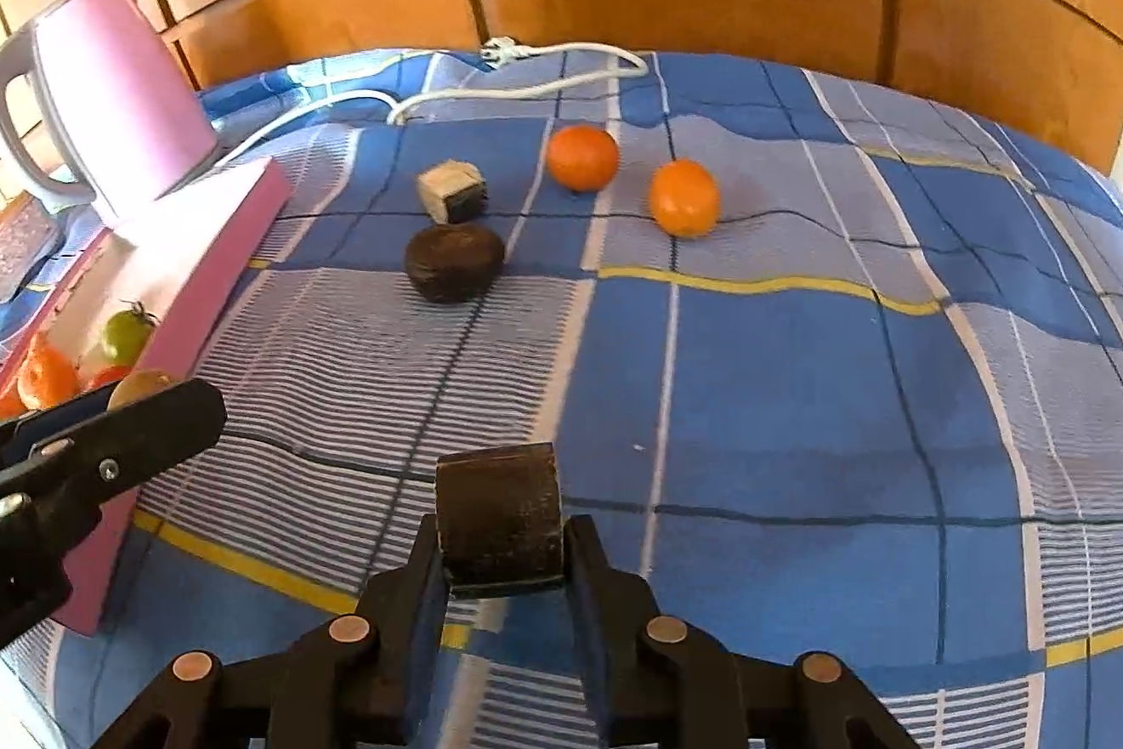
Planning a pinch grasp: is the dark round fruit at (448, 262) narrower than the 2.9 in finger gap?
Yep.
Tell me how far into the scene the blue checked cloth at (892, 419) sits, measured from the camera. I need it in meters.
0.145 m.
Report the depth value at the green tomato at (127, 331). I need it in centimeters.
20.8 cm.
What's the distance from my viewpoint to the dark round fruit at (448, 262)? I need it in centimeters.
21.2 cm.
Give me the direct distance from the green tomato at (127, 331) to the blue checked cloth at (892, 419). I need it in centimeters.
32.9 cm.
